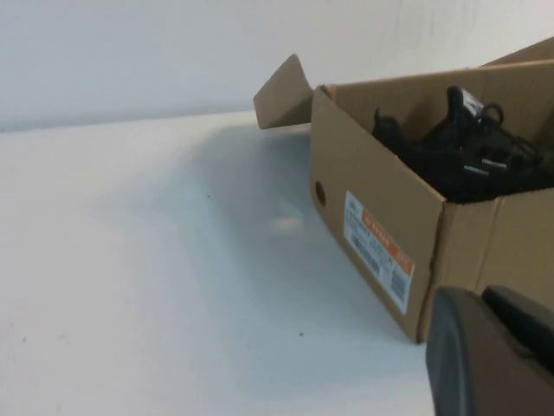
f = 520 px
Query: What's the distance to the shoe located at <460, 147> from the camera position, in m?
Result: Close to 0.47 metres.
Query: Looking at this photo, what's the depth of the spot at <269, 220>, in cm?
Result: 52 centimetres from the camera.
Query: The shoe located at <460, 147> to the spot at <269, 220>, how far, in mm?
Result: My estimate is 188 millimetres.
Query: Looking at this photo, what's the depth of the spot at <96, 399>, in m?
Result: It's about 0.34 metres away.
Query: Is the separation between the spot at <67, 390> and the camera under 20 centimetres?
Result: No.
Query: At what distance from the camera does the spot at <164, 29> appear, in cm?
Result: Roughly 66 centimetres.
